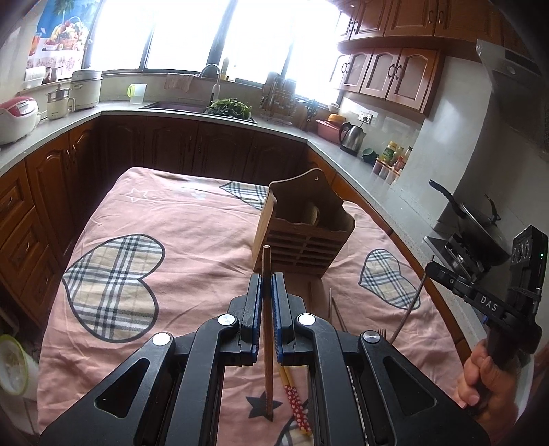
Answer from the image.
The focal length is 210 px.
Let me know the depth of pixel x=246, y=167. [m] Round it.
1.39 meters

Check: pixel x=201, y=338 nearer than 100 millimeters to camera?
Yes

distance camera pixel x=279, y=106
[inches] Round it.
58 inches

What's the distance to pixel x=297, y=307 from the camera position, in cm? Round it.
9 centimeters

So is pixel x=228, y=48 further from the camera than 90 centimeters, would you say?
Yes

